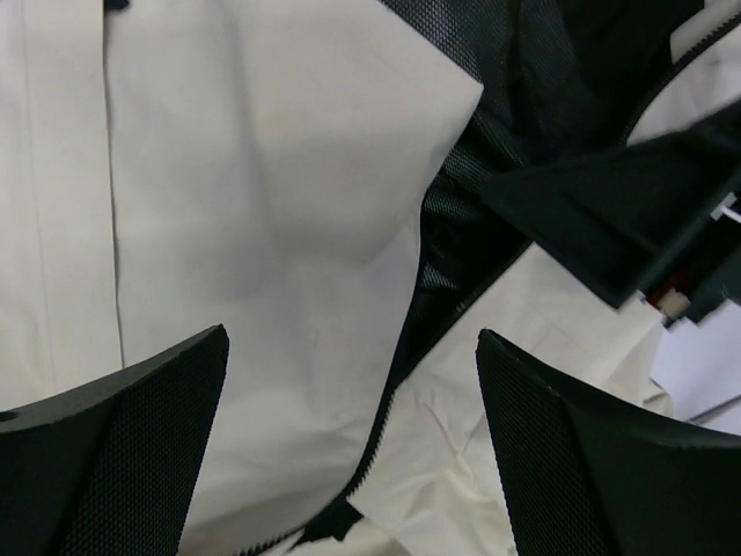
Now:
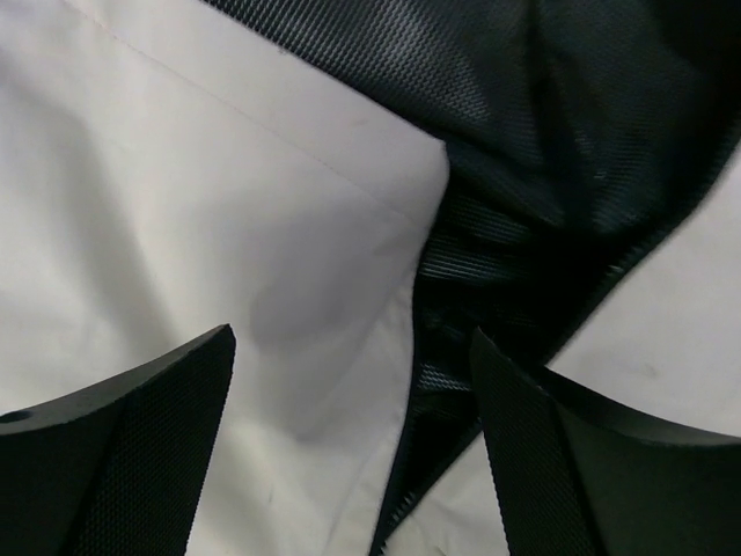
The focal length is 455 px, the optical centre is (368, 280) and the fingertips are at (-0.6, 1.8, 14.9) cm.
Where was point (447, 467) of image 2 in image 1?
[437, 341]
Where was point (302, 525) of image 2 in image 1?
[338, 366]
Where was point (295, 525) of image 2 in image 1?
[333, 366]
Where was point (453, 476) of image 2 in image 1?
[441, 347]
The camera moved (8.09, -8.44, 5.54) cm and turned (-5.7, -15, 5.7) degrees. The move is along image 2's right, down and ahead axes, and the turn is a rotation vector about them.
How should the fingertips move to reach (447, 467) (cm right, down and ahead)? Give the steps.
Same point in image 1: (437, 341)
Lens distortion: small
With the camera's turn undone = (437, 341) rotated by (5.7, 15, -5.7) degrees = (570, 284)
Disparity in y = 284 − 467 = -183 px
Pixels from centre = 284 − 280 = 4 px
Depth = (focal length × move down − pixels from centre × move ahead) ÷ disparity = (455 × (-8.44) − 4 × 5.54) ÷ (-183) = (-3840.2 − 22.16) ÷ (-183) = -3862.36 ÷ (-183) = 21.1 cm
Right of the camera = (x − centre x) × depth ÷ focal length = (447 − 368) × 21.1 ÷ 455 = 3.7 cm
Down from the camera = (y − centre y) × depth ÷ focal length = (467 − 280) × 21.1 ÷ 455 = 8.7 cm
From the fingertips = (right, down, depth) − fingertips = (3.7, 8.7, 21.1) − (-0.6, 1.8, 14.9) = (4.3, 6.9, 6.2) cm
Is that point where the fingertips would close? no
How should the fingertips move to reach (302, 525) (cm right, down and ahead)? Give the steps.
Same point in image 1: (338, 366)
Lens distortion: small
With the camera's turn undone = (338, 366) rotated by (5.7, 15, -5.7) degrees = (464, 317)
Disparity in y = 317 − 525 = -208 px
Pixels from centre = 317 − 280 = 37 px
Depth = (focal length × move down − pixels from centre × move ahead) ÷ disparity = (455 × (-8.44) − 37 × 5.54) ÷ (-208) = (-3840.2 − 204.98) ÷ (-208) = -4045.18 ÷ (-208) = 19.4 cm
Right of the camera = (x − centre x) × depth ÷ focal length = (302 − 368) × 19.4 ÷ 455 = -2.8 cm
Down from the camera = (y − centre y) × depth ÷ focal length = (525 − 280) × 19.4 ÷ 455 = 10.4 cm
From the fingertips = (right, down, depth) − fingertips = (-2.8, 10.4, 19.4) − (-0.6, 1.8, 14.9) = (-2.2, 8.6, 4.5) cm
Is that point where the fingertips would close? no
